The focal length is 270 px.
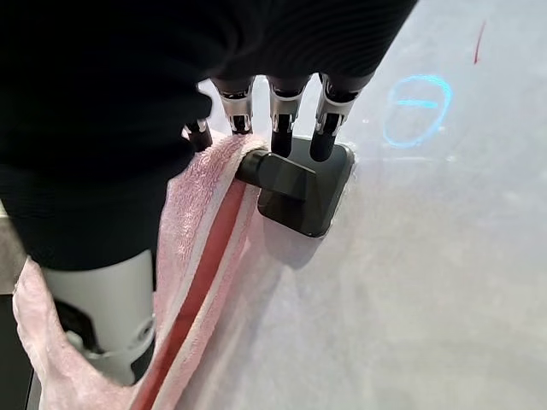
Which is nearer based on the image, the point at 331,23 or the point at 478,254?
the point at 331,23

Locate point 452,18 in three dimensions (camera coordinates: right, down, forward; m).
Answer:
(0.120, -0.127, 0.168)

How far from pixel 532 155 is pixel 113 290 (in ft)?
0.64

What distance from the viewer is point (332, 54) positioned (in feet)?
0.27

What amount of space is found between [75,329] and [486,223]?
185mm

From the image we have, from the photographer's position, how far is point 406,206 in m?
0.17

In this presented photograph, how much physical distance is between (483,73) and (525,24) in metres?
0.03

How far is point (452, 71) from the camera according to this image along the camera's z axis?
165mm

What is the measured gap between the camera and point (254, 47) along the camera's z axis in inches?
2.76

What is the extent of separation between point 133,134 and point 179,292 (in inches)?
5.91

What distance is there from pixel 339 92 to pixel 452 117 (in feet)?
0.31

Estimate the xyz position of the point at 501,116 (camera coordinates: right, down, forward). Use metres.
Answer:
(0.131, -0.056, 0.147)

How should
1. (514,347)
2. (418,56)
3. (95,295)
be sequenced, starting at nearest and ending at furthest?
1. (95,295)
2. (514,347)
3. (418,56)

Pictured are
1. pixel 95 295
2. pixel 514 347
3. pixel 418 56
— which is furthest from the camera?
pixel 418 56

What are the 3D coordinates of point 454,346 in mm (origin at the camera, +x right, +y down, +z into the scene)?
(103, 69, 145)

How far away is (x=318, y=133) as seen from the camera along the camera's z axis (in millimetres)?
148

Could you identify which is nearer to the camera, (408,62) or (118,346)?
(118,346)

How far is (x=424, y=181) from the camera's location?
0.17 meters

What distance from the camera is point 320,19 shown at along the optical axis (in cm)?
7.0

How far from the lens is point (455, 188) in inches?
6.13

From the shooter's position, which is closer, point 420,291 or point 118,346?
point 118,346

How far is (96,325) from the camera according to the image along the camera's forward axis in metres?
0.07
